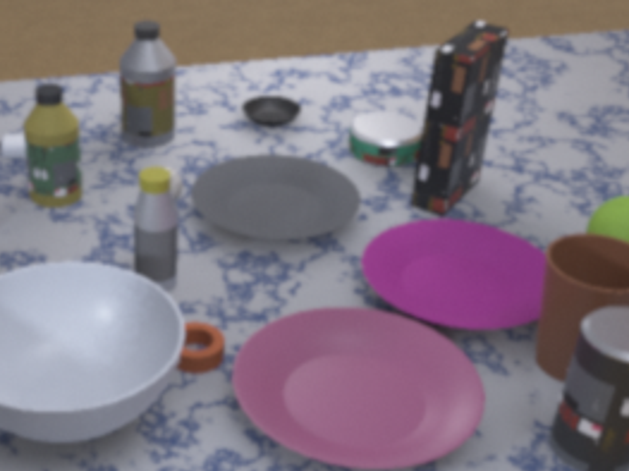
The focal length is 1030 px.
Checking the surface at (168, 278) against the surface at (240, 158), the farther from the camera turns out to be the surface at (240, 158).
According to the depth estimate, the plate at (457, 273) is 106 cm from the camera.
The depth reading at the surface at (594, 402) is 80 cm.
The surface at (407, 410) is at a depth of 88 cm.
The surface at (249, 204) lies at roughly 115 cm from the camera.
